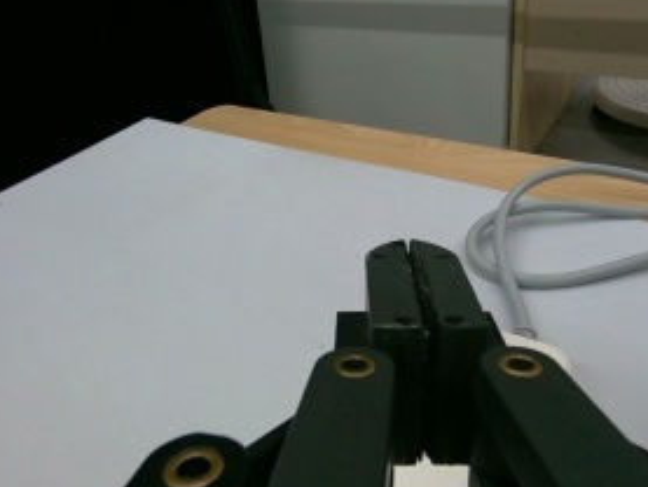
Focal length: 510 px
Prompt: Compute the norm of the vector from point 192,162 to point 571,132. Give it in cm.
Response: Best guess: 154.3 cm.

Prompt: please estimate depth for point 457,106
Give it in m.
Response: Point 457,106 sits about 1.434 m away.

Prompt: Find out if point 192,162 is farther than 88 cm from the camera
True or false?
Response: false

